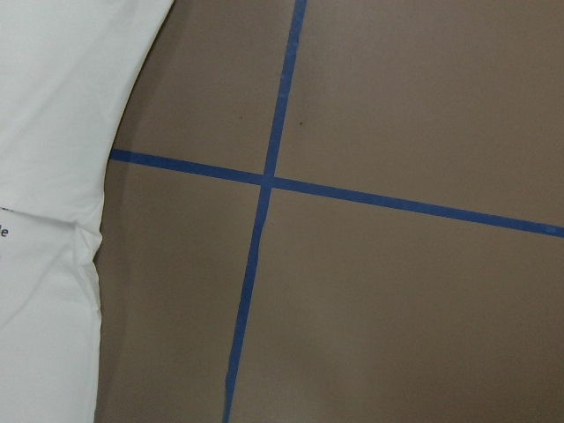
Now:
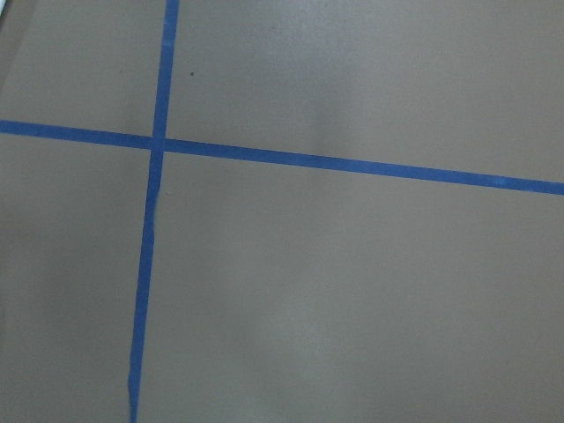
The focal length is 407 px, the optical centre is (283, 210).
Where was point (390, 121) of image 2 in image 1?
[464, 174]
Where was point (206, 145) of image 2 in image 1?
[308, 185]
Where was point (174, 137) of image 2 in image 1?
[282, 176]
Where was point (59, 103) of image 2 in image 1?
[187, 141]
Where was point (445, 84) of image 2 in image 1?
[513, 145]
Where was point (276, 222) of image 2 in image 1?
[360, 253]
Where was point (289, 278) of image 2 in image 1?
[367, 301]
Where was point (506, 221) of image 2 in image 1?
[552, 265]
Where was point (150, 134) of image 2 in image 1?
[261, 172]
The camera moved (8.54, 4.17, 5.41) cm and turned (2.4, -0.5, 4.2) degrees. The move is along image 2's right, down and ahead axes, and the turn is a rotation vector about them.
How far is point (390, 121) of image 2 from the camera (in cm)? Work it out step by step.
Match in image 1: (464, 174)
Lens distortion: small
Corrected for the turn = (464, 174) rotated by (-2.4, 0.5, -4.2) degrees = (465, 178)
Parallax in x = 465 - 390 = 75 px
Pixels from centre = 465 - 283 = 182 px
Depth = (focal length * move right - pixels from centre * move ahead) / parallax = (407 * 8.54 - 182 * 5.41) / 75 = (3475.78 - 984.62) / 75 = 2491.16 / 75 = 33.2 cm
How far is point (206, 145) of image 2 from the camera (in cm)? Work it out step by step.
Match in image 1: (308, 185)
Lens distortion: small
Corrected for the turn = (308, 185) rotated by (-2.4, 0.5, -4.2) degrees = (310, 200)
Parallax in x = 310 - 206 = 104 px
Pixels from centre = 310 - 283 = 27 px
Depth = (focal length * move right - pixels from centre * move ahead) / parallax = (407 * 8.54 - 27 * 5.41) / 104 = (3475.78 - 146.07) / 104 = 3329.71 / 104 = 32.0 cm
